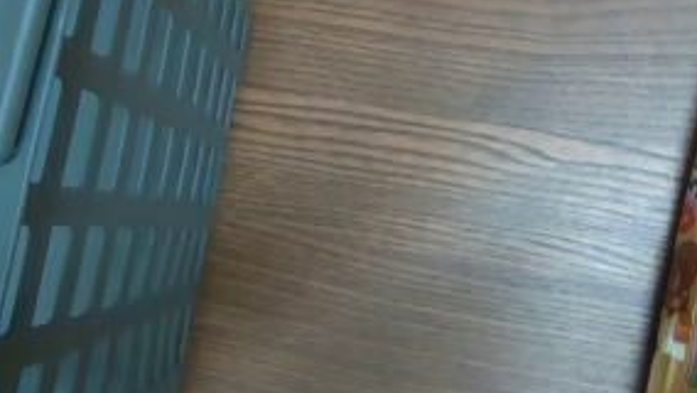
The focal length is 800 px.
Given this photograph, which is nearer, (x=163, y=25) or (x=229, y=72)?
(x=163, y=25)

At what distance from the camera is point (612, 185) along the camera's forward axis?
39.9 cm

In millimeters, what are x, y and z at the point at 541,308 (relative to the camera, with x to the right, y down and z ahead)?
(97, 56, 401)

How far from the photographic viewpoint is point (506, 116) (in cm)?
40.9

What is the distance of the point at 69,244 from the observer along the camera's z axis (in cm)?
21.8

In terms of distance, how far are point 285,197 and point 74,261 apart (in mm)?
204

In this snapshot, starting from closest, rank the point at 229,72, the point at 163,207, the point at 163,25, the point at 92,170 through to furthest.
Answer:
the point at 92,170, the point at 163,25, the point at 163,207, the point at 229,72

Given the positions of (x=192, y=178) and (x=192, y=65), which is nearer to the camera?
(x=192, y=65)

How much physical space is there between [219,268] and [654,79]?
0.808 feet

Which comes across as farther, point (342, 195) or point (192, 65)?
point (342, 195)

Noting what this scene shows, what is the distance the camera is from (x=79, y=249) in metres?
0.225

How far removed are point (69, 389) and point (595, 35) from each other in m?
0.300

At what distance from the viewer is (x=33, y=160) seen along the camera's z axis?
0.531ft

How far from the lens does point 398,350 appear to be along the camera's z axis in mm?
411

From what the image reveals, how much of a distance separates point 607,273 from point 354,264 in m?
0.128

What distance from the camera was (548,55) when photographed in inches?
16.06

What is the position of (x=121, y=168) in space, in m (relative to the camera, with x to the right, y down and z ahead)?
(-0.069, -0.009, 0.249)

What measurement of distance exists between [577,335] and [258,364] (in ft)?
0.534

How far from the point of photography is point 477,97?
41.2cm

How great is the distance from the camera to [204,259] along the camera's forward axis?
1.397 ft

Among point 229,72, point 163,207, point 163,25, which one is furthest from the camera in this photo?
point 229,72

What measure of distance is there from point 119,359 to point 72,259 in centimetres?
7.6

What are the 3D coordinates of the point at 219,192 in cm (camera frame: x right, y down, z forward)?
(-6.8, -0.3, 42.8)
